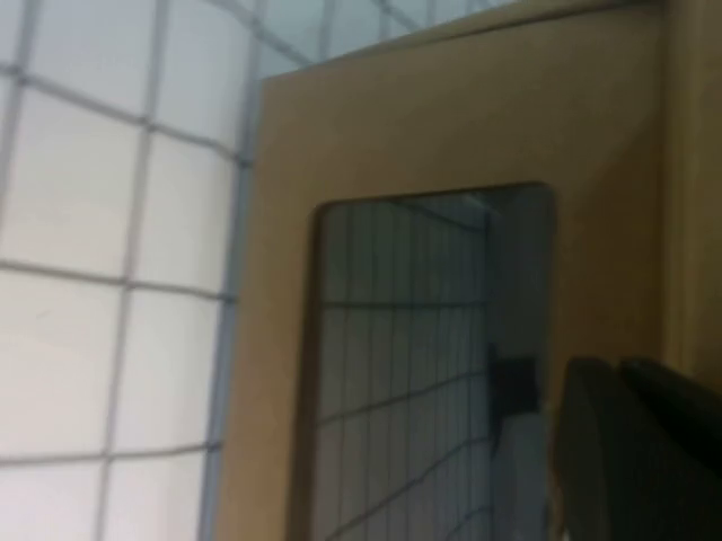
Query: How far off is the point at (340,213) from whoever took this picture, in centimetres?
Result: 21.8 cm.
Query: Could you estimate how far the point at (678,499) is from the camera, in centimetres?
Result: 6.9 cm.
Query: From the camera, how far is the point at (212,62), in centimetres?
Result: 24.8 cm.
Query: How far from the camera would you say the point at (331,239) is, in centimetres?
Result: 21.9 cm.
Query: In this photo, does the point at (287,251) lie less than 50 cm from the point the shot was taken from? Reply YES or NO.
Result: YES.
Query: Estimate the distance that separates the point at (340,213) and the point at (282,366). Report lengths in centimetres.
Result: 5.3 cm.
